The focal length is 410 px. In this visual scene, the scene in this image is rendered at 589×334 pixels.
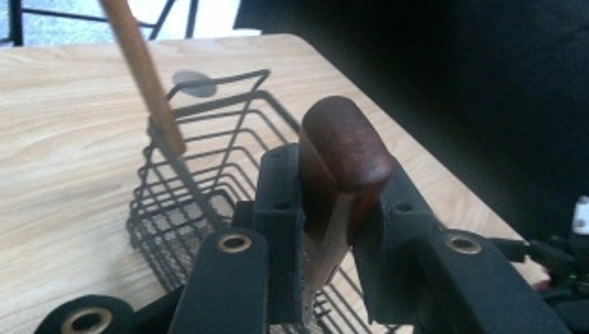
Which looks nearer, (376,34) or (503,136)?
(503,136)

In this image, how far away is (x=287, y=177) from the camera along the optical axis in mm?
91

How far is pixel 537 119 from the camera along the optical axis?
45.35 inches

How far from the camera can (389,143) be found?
529 mm

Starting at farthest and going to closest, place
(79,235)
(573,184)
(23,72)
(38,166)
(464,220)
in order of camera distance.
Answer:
(573,184) → (464,220) → (23,72) → (38,166) → (79,235)

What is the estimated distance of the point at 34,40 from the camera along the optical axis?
1289mm

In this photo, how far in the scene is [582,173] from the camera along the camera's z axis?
3.599ft

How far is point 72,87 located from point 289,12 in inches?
50.24

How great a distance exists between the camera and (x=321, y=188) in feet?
0.27

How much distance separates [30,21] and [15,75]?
125.0 cm

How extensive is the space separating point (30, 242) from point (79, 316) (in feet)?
0.82

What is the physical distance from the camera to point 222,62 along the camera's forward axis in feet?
1.66

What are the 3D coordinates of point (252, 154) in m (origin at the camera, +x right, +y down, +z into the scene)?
(-0.042, -0.012, 0.408)

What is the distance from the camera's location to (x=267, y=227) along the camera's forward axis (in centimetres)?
7.8

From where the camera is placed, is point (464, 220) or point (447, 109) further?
point (447, 109)

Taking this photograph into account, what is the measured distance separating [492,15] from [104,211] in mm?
1230

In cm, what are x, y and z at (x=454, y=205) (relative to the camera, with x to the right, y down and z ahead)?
(19.2, 4.6, 49.1)
